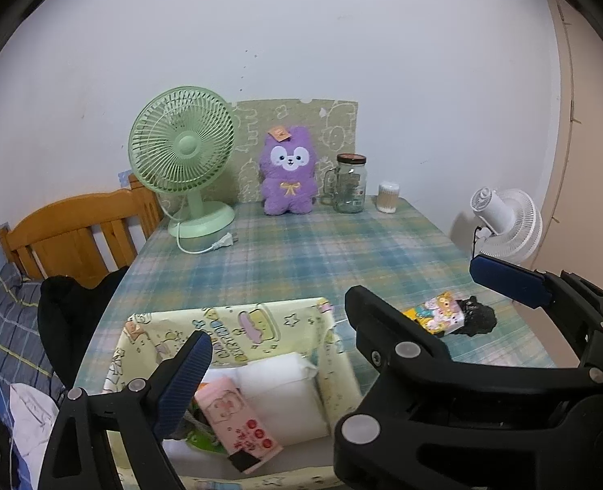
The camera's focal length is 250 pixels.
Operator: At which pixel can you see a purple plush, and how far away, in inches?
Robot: (287, 171), 22.2 inches
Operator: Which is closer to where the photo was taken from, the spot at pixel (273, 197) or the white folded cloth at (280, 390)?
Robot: The white folded cloth at (280, 390).
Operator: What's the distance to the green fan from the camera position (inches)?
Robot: 15.7 inches.
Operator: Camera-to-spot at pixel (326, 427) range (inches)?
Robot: 7.0 inches.
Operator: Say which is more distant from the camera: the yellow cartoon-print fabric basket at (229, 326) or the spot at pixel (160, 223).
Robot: The spot at pixel (160, 223).
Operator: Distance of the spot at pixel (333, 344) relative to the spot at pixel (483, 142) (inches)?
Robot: 35.8 inches.
